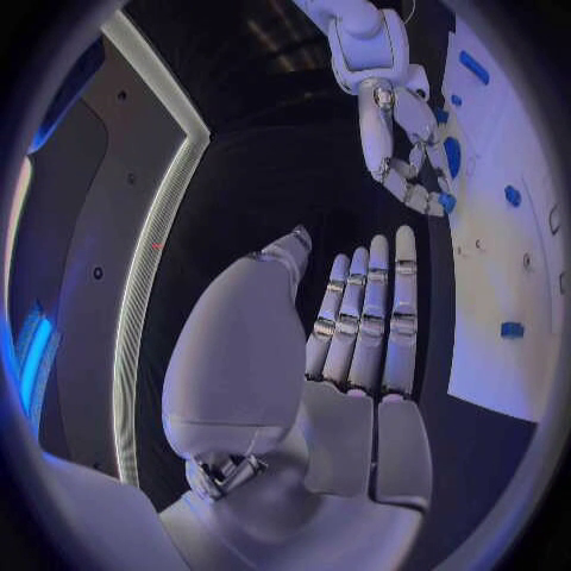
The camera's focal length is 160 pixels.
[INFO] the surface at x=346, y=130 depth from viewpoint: 70 cm.
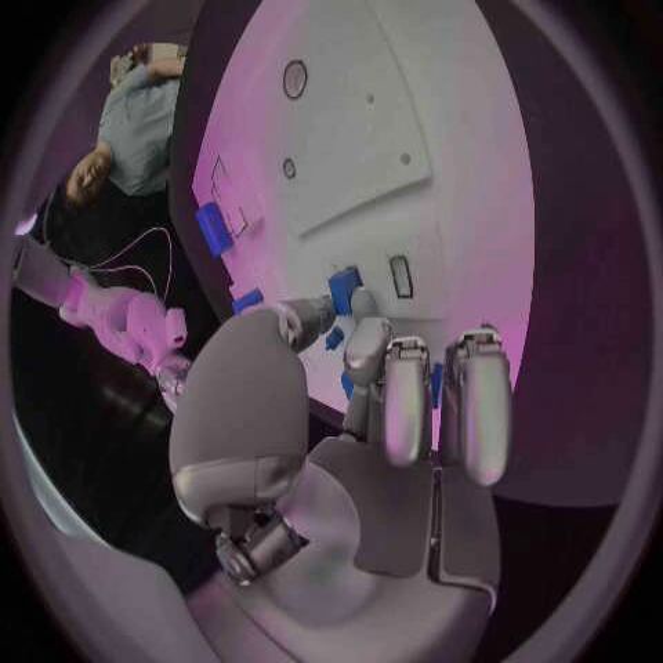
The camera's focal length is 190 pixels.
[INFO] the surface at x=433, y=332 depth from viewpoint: 13 cm.
